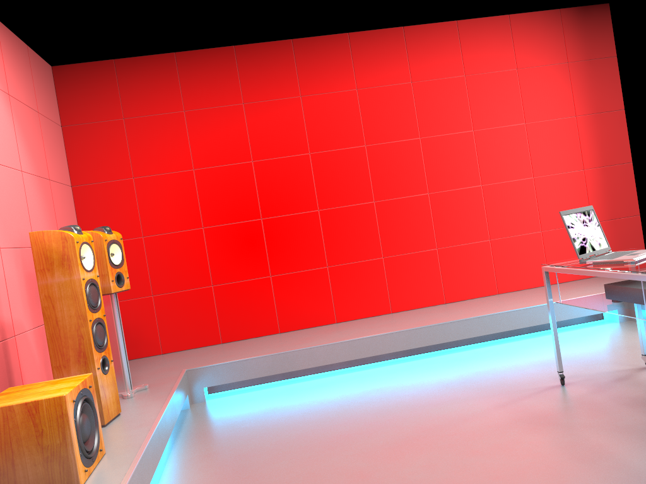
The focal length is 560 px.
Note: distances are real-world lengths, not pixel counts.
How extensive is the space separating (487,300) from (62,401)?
143 inches

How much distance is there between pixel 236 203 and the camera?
188 inches

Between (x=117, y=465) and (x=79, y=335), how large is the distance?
0.81 m

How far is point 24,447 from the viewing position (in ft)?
6.81

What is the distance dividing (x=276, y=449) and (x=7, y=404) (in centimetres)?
130

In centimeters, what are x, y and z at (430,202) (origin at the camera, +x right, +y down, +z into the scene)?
(96, -35, 499)

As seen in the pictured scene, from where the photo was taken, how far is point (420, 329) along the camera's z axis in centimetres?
416

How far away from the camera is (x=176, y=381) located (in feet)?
11.8

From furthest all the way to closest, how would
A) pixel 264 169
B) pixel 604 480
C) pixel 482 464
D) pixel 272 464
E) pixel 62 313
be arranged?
pixel 264 169 > pixel 62 313 > pixel 272 464 > pixel 482 464 > pixel 604 480

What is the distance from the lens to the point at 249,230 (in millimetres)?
4790

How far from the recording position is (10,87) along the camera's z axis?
3.65m

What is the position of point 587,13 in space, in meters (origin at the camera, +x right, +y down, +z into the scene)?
(2.45, -2.12, 5.18)

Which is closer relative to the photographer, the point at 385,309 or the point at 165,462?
the point at 165,462

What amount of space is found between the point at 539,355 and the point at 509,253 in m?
1.47

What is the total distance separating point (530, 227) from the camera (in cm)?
511

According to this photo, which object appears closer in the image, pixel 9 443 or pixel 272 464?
pixel 9 443

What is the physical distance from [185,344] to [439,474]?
292 centimetres

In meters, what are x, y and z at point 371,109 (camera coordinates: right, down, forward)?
(0.43, -1.17, 4.92)

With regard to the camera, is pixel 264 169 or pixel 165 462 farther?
pixel 264 169

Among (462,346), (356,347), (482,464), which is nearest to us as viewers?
(482,464)

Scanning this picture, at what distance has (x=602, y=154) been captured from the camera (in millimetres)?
5199

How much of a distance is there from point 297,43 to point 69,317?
122 inches

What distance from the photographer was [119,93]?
4.66 m
